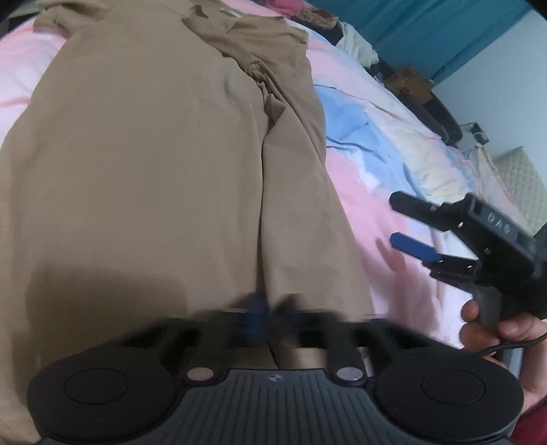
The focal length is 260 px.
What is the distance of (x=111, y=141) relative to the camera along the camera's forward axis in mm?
134

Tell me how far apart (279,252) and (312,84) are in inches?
11.88

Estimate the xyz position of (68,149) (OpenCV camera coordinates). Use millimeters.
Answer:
(-131, -57, 114)

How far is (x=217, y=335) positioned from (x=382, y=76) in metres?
2.043

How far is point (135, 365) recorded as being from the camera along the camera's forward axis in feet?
0.192

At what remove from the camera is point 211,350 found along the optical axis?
7.2cm

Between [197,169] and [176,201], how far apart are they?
0.099 feet

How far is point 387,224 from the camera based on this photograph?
0.301 metres

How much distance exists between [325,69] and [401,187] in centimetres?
26.7

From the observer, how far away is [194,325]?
8.9 cm

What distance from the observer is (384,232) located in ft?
0.950

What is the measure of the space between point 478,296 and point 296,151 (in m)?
0.215

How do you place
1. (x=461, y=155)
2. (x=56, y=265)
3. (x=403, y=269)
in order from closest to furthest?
1. (x=56, y=265)
2. (x=403, y=269)
3. (x=461, y=155)

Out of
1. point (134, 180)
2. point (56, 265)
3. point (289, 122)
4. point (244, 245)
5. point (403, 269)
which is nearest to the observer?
point (56, 265)

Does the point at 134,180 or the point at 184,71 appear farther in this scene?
the point at 184,71

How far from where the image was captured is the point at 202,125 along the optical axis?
0.599 feet

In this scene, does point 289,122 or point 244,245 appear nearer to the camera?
point 244,245

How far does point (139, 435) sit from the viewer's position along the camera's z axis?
3.6 cm

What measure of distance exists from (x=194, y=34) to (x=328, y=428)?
0.381m

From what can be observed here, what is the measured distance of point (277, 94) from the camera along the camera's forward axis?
259mm

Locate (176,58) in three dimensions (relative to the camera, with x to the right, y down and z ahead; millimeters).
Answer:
(-100, -182, 196)

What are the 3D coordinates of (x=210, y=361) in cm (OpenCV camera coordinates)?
(-1.9, 3.5, 6.6)

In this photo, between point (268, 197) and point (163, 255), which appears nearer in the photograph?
point (163, 255)
